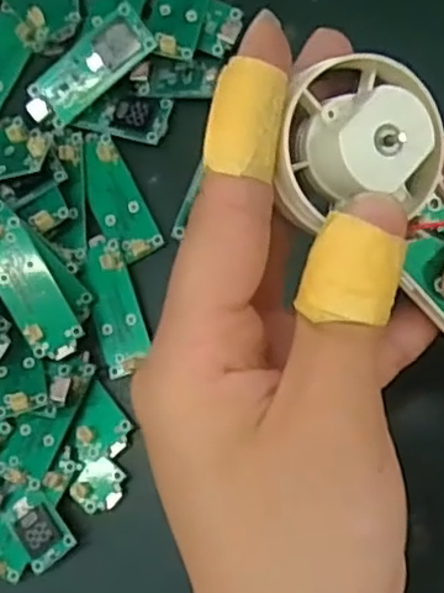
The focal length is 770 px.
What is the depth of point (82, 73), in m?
0.273
